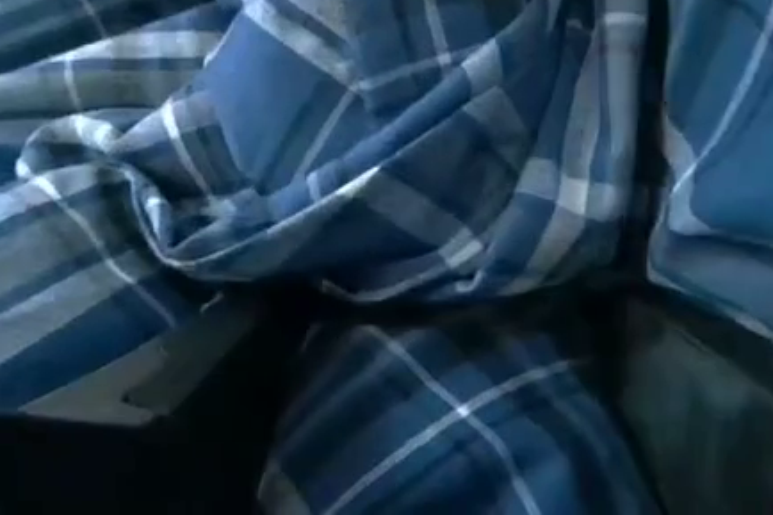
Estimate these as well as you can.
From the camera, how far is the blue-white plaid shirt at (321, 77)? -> 88 millimetres
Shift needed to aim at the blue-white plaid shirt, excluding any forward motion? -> 22 millimetres left, then 43 millimetres up
